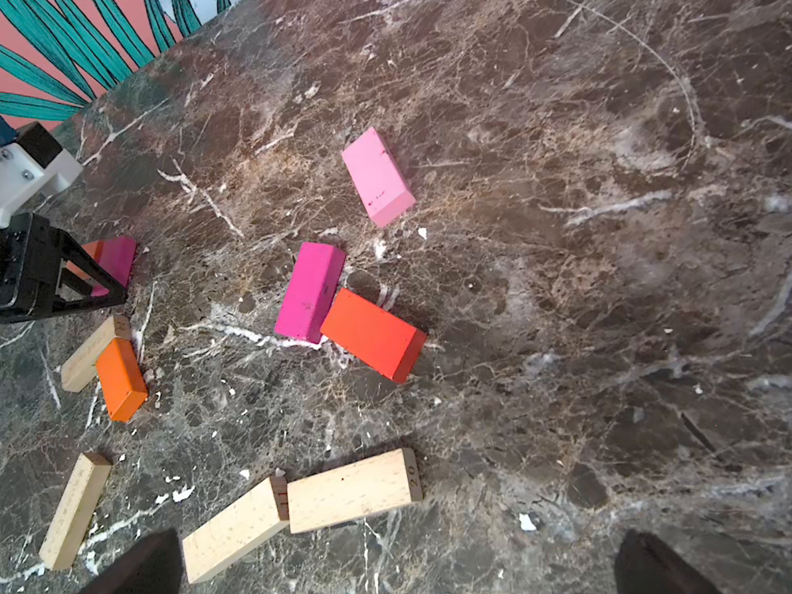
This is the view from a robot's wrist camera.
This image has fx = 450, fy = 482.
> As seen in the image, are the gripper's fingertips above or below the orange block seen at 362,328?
below
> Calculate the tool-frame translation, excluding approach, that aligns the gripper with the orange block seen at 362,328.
left 2 cm, down 4 cm
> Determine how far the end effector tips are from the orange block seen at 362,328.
17 cm
